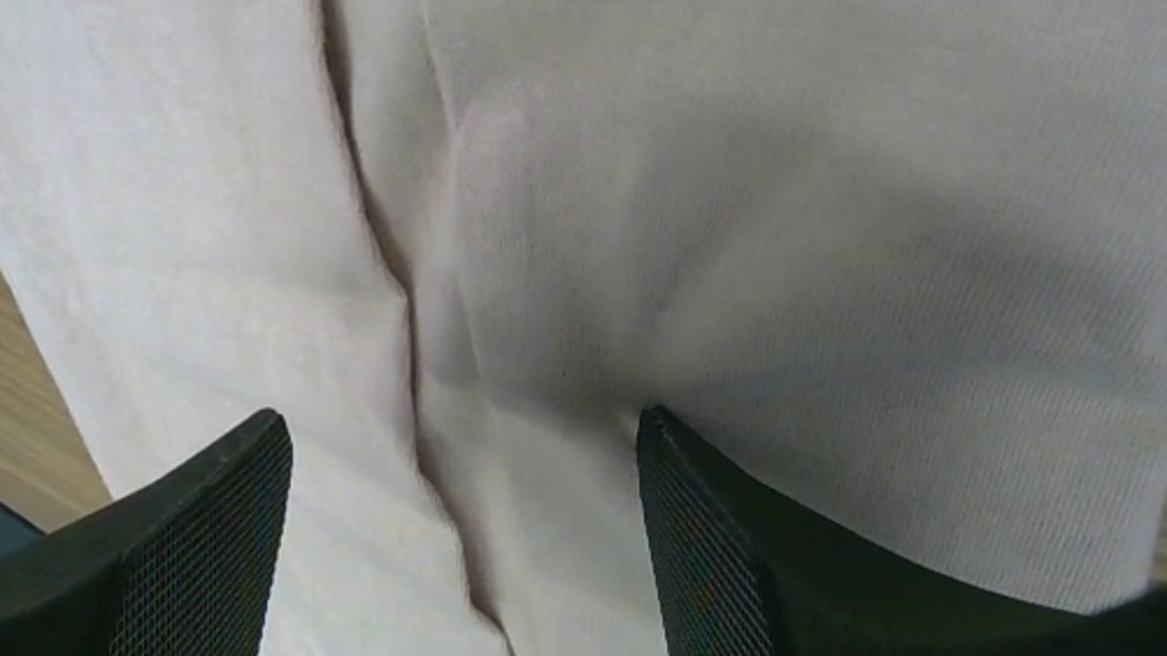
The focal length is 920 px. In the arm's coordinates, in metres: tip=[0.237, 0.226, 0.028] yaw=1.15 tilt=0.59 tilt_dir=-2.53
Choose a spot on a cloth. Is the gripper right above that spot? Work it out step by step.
Cloth: pixel (452, 103)
Where the gripper would land: (501, 381)
Offset right in the image ≈ -0.009 m
Offset up in the image ≈ 0.049 m
Image right, in the arm's axes = (cos(yaw), sin(yaw)) = (cos(1.15), sin(1.15)) = (0.408, 0.913)
Image up, in the arm's axes = (-sin(yaw), cos(yaw)) = (-0.913, 0.408)
Move = offset right · image right + offset up · image up = -0.009 · (0.408, 0.913) + 0.049 · (-0.913, 0.408) = (-0.048, 0.012) m
Target = tip + move = (0.237, 0.226) + (-0.048, 0.012) = (0.189, 0.238) m
Length of the move = √((-0.048)² + 0.012²) = 0.049 m
Lined up (within 0.02 m)? 0.049 ≥ 0.02, so no
